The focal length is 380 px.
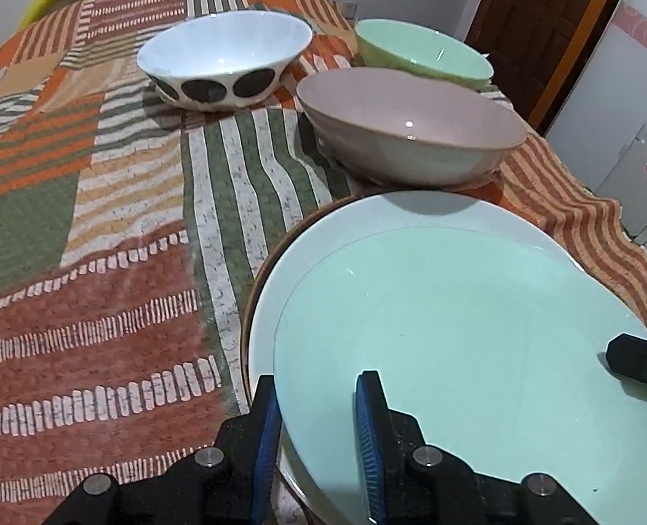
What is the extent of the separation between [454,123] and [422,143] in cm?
11.8

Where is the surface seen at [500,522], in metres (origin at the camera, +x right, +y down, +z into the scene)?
(0.037, 0.053, 0.058)

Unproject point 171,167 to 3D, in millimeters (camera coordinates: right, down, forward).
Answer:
(-100, -64, 232)

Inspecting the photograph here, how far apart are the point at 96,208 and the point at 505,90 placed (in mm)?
2214

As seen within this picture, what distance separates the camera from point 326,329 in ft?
0.450

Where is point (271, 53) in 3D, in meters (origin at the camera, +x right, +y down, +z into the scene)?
(-0.047, -0.191, 0.305)

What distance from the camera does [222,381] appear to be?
163mm

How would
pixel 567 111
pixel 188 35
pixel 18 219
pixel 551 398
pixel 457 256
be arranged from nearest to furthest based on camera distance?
1. pixel 551 398
2. pixel 457 256
3. pixel 18 219
4. pixel 188 35
5. pixel 567 111

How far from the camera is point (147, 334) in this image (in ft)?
0.558

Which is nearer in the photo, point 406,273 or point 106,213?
point 406,273

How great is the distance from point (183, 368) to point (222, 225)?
0.078m

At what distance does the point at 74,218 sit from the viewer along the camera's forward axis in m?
0.209

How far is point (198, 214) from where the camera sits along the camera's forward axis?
199 mm

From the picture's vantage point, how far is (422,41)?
14.43 inches

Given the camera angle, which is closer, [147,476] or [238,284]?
[147,476]

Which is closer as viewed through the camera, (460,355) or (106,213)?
(460,355)

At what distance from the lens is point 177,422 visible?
15.1 cm

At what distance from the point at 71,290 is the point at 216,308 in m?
0.087

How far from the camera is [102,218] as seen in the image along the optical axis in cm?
20.6

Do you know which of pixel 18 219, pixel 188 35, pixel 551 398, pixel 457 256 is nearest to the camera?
pixel 551 398

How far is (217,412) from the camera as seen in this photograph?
15.5cm

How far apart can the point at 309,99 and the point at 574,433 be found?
0.233 metres

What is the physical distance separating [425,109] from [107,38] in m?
0.525
